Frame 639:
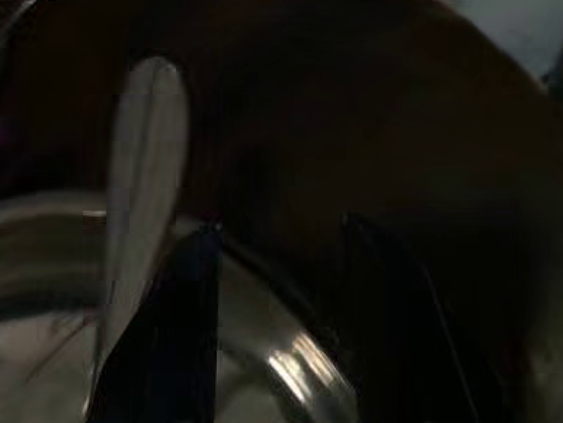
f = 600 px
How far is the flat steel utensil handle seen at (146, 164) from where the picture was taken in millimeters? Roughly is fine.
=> The flat steel utensil handle seen at (146, 164) appears at a camera distance of 125 millimetres.
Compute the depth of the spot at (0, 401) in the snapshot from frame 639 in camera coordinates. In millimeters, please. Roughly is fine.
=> The depth of the spot at (0, 401) in the snapshot from frame 639 is 169 millimetres.
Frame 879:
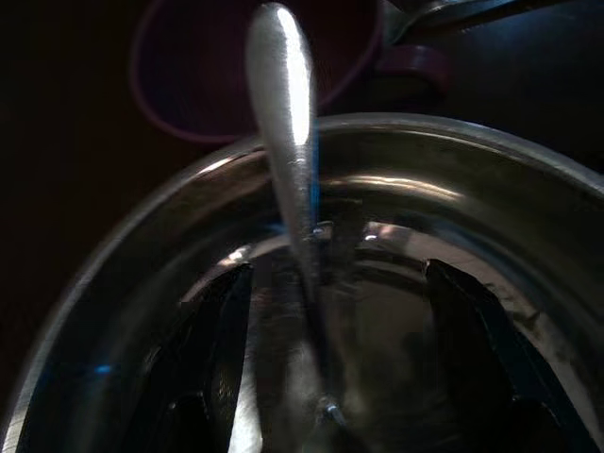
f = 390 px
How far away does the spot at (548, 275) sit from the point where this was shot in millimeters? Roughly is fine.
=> From where the picture was taken, the spot at (548, 275) is about 114 millimetres away.
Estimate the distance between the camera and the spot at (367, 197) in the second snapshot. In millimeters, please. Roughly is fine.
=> From where the picture was taken, the spot at (367, 197) in the second snapshot is about 123 millimetres away.
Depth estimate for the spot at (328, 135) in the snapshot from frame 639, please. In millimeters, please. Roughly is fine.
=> From where the picture was taken, the spot at (328, 135) in the snapshot from frame 639 is about 203 millimetres away.
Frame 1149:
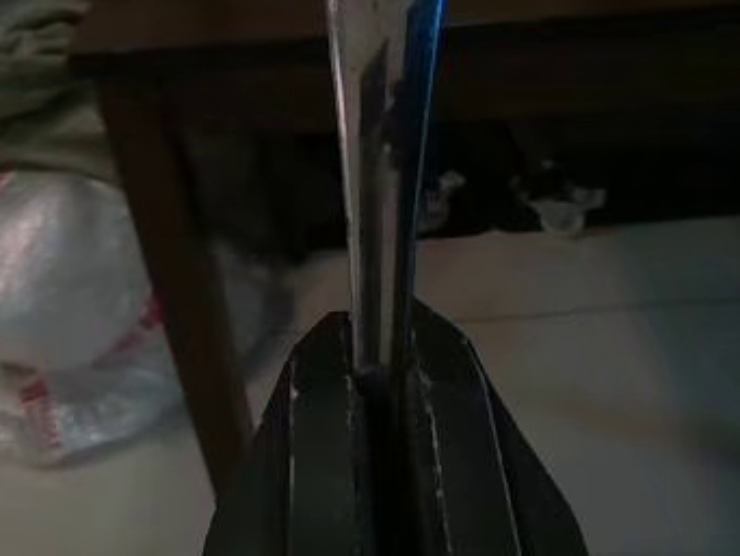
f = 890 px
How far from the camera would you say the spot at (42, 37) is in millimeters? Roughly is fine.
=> The estimated depth of the spot at (42, 37) from the camera is 1056 millimetres.
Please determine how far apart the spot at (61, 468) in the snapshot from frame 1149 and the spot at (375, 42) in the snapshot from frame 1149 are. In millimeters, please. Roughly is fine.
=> A straight line from the spot at (61, 468) in the snapshot from frame 1149 to the spot at (375, 42) in the snapshot from frame 1149 would be 1063 millimetres long.
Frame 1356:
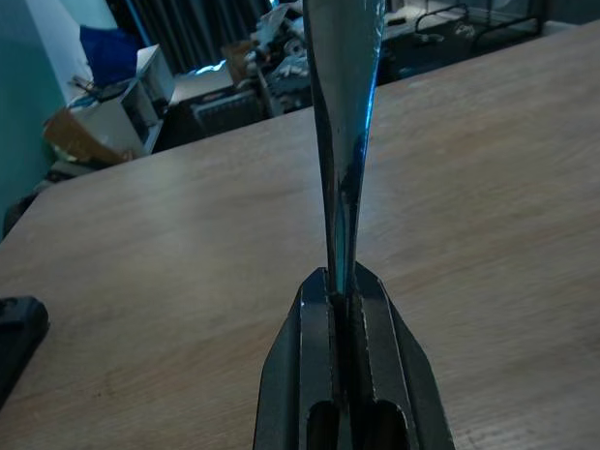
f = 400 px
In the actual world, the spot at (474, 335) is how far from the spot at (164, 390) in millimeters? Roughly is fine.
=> distance from the spot at (474, 335) to the spot at (164, 390) is roughly 176 millimetres
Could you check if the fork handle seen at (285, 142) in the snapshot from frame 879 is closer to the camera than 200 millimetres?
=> Yes.
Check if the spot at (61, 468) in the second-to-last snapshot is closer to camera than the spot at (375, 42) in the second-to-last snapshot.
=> No.
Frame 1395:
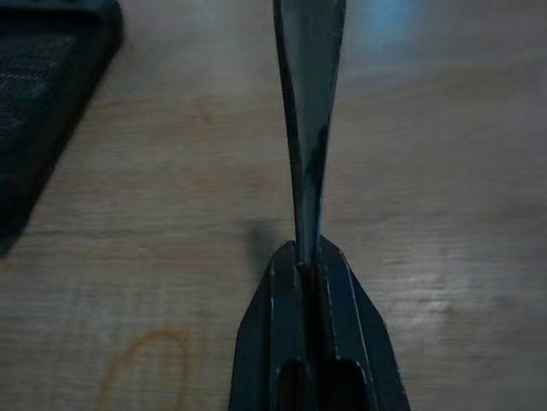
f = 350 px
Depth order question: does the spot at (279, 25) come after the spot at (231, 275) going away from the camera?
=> No.
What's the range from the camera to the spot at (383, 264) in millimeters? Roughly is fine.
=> Measured from the camera, the spot at (383, 264) is 121 millimetres away.
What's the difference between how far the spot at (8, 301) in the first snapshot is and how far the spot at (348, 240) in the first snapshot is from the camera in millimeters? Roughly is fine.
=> The extra depth of the spot at (8, 301) in the first snapshot over the spot at (348, 240) in the first snapshot is 47 millimetres.
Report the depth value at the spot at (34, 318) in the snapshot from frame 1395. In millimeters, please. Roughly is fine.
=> From the lens, the spot at (34, 318) in the snapshot from frame 1395 is about 127 millimetres away.
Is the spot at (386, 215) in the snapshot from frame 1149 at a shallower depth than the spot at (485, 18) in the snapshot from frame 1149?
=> Yes.
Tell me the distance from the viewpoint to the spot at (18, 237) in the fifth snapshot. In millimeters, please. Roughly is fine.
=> From where the picture was taken, the spot at (18, 237) in the fifth snapshot is about 150 millimetres away.
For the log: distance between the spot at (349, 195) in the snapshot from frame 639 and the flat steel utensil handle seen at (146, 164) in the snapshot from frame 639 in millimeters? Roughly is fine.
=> Measured in 3D, the distance from the spot at (349, 195) in the snapshot from frame 639 to the flat steel utensil handle seen at (146, 164) in the snapshot from frame 639 is 89 millimetres.
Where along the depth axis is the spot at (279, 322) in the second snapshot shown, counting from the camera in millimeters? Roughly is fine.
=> Looking through the camera, the spot at (279, 322) in the second snapshot shown is about 123 millimetres away.
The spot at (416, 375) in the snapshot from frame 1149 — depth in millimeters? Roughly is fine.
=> By my estimate, the spot at (416, 375) in the snapshot from frame 1149 is 87 millimetres from the camera.
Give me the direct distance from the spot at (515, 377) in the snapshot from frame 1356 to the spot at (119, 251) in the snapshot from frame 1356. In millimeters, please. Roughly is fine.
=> Between the spot at (515, 377) in the snapshot from frame 1356 and the spot at (119, 251) in the snapshot from frame 1356, the distance is 338 millimetres.
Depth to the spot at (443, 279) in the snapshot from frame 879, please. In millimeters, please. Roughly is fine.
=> The distance from the camera to the spot at (443, 279) in the snapshot from frame 879 comes out to 104 millimetres.
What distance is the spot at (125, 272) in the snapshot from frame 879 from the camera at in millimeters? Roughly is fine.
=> Along the camera's viewing axis, the spot at (125, 272) in the snapshot from frame 879 is 126 millimetres out.
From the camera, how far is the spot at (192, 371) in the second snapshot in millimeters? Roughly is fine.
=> The distance from the camera to the spot at (192, 371) in the second snapshot is 69 millimetres.
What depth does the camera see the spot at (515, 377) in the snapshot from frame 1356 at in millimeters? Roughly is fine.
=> From the lens, the spot at (515, 377) in the snapshot from frame 1356 is about 180 millimetres away.
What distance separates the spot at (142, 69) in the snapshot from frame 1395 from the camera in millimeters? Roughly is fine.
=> The scene depth at the spot at (142, 69) in the snapshot from frame 1395 is 205 millimetres.
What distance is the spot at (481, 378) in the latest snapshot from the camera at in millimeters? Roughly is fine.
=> The distance from the camera to the spot at (481, 378) in the latest snapshot comes out to 100 millimetres.
